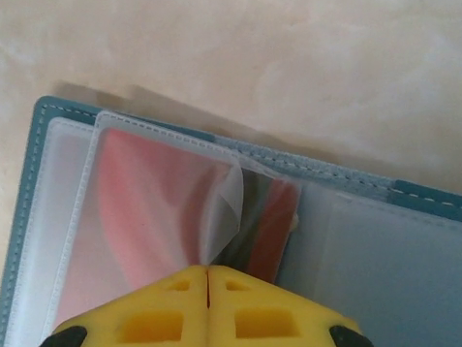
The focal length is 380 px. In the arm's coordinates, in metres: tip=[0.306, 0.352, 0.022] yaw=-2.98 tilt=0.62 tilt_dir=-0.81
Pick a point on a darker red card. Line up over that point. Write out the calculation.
Darker red card: pixel (276, 221)
Going straight down, the gripper lands at: (219, 275)
Error right in the image ≈ 0.017 m
Error up in the image ≈ 0.016 m
Image right, in the arm's axes = (cos(yaw), sin(yaw)) = (cos(-2.98), sin(-2.98)) = (-0.987, -0.161)
Image up, in the arm's axes = (-sin(yaw), cos(yaw)) = (0.161, -0.987)
Move = error right × image right + error up × image up = 0.017 × (-0.987, -0.161) + 0.016 × (0.161, -0.987) = (-0.014, -0.019) m
Target = tip + move = (0.306, 0.352) + (-0.014, -0.019) = (0.292, 0.333) m
Length of the move = √((-0.014)² + (-0.019)²) = 0.024 m
Lined up already (within 0.02 m)? 0.024 ≥ 0.02, so no
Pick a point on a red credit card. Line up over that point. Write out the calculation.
Red credit card: pixel (145, 216)
Going straight down, the gripper lands at: (219, 275)
Error right in the image ≈ -0.016 m
Error up in the image ≈ 0.016 m
Image right, in the arm's axes = (cos(yaw), sin(yaw)) = (cos(-2.98), sin(-2.98)) = (-0.987, -0.161)
Image up, in the arm's axes = (-sin(yaw), cos(yaw)) = (0.161, -0.987)
Move = error right × image right + error up × image up = -0.016 × (-0.987, -0.161) + 0.016 × (0.161, -0.987) = (0.018, -0.013) m
Target = tip + move = (0.306, 0.352) + (0.018, -0.013) = (0.324, 0.339) m
Length of the move = √(0.018² + (-0.013)²) = 0.022 m
Lined up already (within 0.02 m)? 0.022 ≥ 0.02, so no
